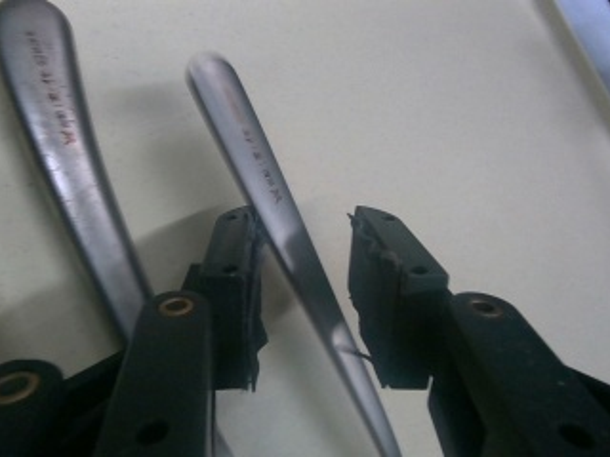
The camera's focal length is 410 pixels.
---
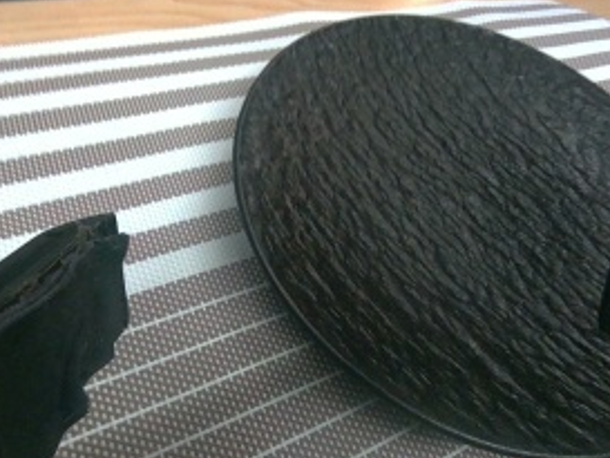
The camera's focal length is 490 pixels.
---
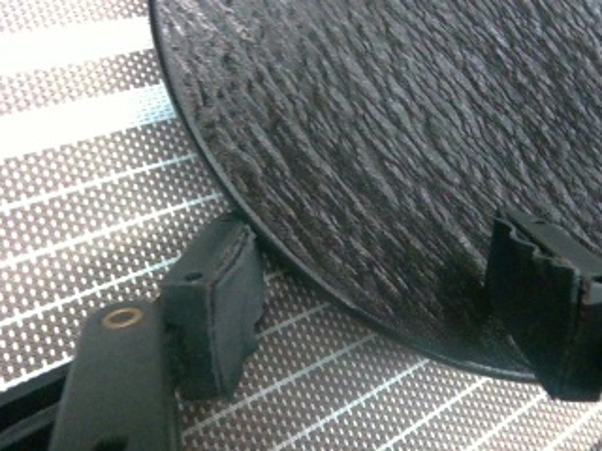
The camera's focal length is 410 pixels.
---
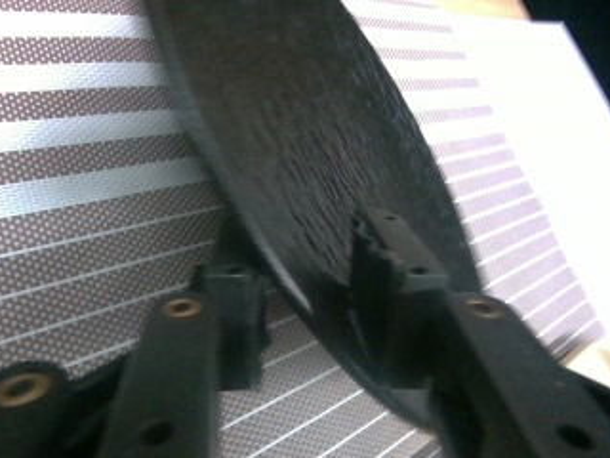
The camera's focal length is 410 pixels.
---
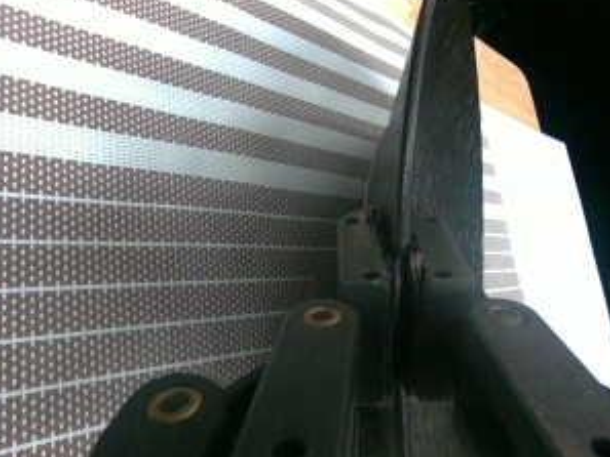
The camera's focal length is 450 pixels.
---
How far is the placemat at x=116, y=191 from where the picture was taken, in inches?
5.6
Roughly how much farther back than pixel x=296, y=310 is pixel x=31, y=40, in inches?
2.4
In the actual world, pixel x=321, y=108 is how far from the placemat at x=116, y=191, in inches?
4.3
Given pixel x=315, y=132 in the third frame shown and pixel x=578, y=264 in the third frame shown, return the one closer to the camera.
pixel x=578, y=264 in the third frame shown
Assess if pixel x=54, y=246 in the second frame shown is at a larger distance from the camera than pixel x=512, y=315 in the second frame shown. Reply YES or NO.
NO
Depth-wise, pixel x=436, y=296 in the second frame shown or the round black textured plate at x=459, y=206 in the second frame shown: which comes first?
pixel x=436, y=296 in the second frame shown
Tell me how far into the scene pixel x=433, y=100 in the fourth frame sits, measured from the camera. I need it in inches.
10.7
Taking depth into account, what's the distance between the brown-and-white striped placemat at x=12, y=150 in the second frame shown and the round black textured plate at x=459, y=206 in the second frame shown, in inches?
6.9
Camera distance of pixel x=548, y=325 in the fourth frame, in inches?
10.2
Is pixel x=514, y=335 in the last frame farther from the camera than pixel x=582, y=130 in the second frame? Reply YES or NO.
NO
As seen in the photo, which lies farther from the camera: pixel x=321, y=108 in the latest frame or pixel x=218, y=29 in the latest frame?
pixel x=321, y=108 in the latest frame
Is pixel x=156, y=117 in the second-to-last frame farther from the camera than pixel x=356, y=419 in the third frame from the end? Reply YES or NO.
YES
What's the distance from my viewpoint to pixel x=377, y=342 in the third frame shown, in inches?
4.2
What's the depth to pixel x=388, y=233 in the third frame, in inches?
4.0
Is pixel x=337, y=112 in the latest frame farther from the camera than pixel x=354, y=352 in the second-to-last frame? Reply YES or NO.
YES
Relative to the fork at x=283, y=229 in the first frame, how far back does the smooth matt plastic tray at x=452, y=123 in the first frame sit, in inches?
4.2
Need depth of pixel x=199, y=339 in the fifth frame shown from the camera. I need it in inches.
5.8
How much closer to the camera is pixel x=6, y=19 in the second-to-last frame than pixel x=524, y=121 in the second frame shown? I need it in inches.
3.6
